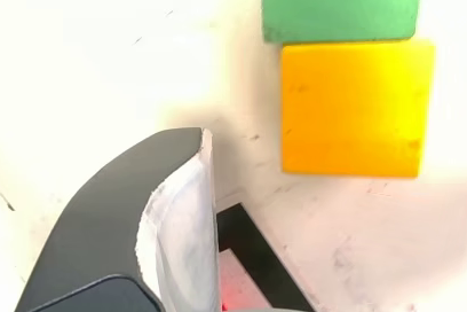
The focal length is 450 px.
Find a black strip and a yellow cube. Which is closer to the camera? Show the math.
Black strip: at (238, 234), depth ≈ 20.2 cm
Yellow cube: at (355, 96), depth ≈ 12.4 cm
Comparison: 12.4 < 20.2
Closer: yellow cube
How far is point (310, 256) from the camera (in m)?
0.198
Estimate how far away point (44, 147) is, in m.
0.209
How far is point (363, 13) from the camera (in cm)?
11.5
